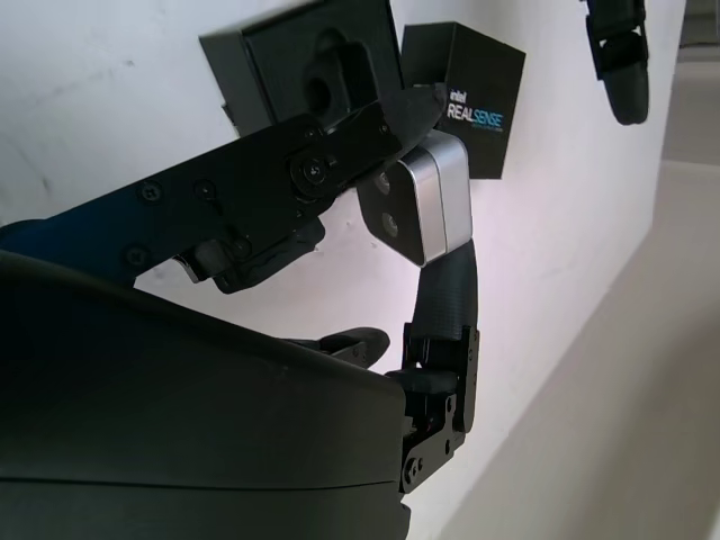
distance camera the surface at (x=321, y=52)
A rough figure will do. 206 millimeters from the camera.
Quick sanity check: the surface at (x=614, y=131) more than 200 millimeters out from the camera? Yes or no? Yes.
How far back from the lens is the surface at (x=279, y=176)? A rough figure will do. About 82 millimeters from the camera.
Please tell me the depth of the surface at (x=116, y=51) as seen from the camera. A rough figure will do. I'd say 181 millimeters.
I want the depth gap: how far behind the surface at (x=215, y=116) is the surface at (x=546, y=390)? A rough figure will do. 476 millimeters.
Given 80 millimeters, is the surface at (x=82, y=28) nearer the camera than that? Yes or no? No.
